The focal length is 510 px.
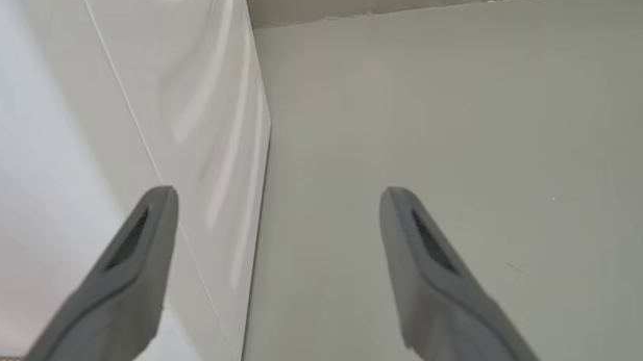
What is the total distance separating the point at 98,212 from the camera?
26.7 cm

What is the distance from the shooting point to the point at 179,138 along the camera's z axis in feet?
1.181

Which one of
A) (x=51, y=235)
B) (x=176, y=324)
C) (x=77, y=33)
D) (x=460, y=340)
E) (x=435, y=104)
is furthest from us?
(x=435, y=104)

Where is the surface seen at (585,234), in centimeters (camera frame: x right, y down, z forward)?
(27.5, 5.4, 58.0)

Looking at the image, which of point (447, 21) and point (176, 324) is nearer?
point (176, 324)

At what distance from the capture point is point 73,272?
307 millimetres

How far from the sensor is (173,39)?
0.353 metres

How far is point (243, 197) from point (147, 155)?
0.248m

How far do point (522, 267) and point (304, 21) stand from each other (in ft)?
2.018

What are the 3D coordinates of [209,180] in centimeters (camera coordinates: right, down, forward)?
(-9.5, 0.0, 43.1)

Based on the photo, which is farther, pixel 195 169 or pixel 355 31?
pixel 355 31

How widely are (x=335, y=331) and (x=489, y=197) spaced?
0.246 metres

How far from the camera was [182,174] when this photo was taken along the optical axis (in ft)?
1.184

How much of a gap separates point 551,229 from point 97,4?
520 mm

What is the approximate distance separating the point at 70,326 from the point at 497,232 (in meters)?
0.572

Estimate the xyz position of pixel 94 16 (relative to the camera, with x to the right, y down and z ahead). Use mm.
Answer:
(-115, -83, 240)

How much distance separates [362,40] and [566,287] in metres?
0.535

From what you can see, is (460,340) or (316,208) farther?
(316,208)

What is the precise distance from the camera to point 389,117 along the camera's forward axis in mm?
756

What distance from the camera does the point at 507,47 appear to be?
0.841 m

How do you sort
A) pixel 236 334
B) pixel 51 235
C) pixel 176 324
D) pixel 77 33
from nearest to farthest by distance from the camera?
pixel 77 33, pixel 51 235, pixel 176 324, pixel 236 334

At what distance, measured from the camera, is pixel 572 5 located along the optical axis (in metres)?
0.904

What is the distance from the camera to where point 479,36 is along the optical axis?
87.2 cm
